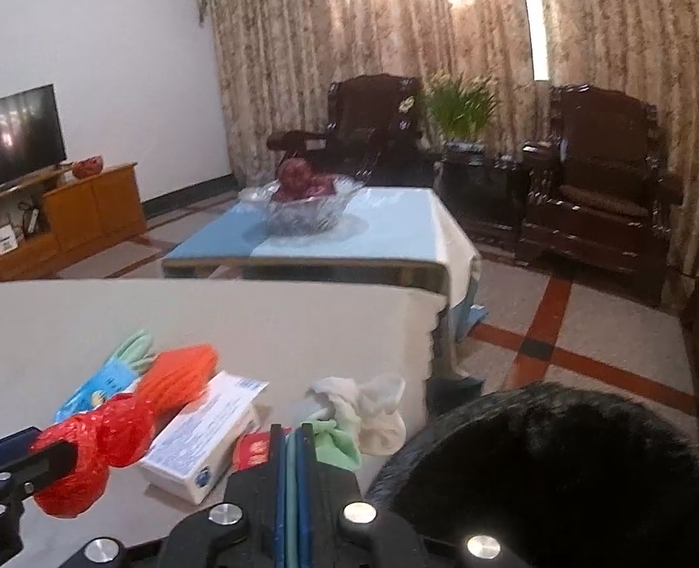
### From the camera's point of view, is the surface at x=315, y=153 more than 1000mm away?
yes

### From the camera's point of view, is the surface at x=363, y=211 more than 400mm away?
yes

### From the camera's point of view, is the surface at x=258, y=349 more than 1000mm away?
no

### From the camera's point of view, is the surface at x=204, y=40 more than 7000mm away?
no

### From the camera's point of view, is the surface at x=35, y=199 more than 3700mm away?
no

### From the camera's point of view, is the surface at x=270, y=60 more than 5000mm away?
no

